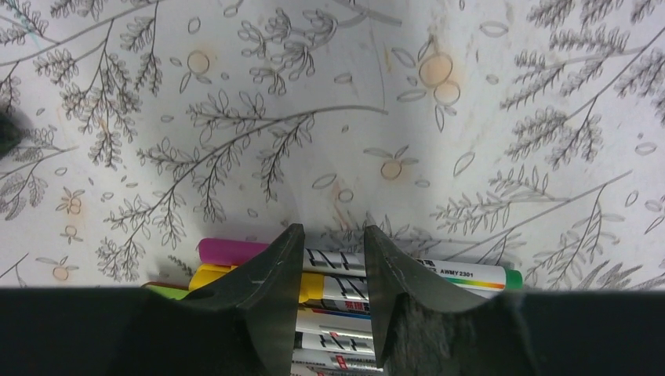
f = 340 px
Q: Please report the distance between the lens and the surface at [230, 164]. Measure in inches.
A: 5.8
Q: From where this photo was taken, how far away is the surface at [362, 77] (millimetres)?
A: 131
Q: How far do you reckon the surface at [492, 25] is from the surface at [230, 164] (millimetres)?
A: 116
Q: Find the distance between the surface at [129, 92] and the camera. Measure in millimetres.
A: 140
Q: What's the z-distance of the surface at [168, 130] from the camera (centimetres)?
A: 14.4
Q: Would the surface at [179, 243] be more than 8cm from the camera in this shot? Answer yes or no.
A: yes
